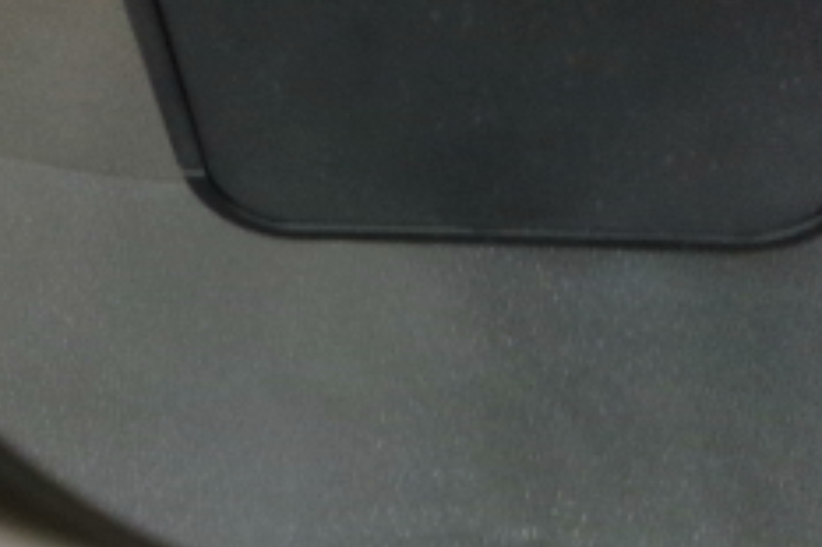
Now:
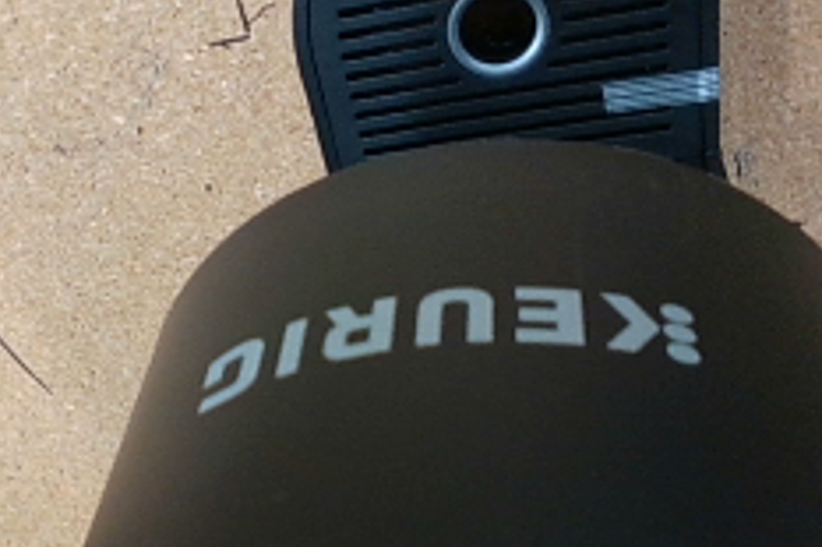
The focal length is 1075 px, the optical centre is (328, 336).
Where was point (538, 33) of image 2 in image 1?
out of view
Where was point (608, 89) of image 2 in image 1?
out of view
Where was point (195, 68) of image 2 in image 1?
out of view
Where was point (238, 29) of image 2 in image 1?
out of view
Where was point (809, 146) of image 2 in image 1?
out of view
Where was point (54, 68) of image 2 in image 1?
out of view
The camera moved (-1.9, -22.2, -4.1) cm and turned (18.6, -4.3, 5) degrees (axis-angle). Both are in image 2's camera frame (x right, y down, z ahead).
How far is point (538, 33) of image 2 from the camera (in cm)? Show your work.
Match in image 1: out of view, so can't triangulate
Depth ≈ 30.8 cm
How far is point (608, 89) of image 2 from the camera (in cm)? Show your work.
Match in image 1: out of view, so can't triangulate
Depth ≈ 31.5 cm
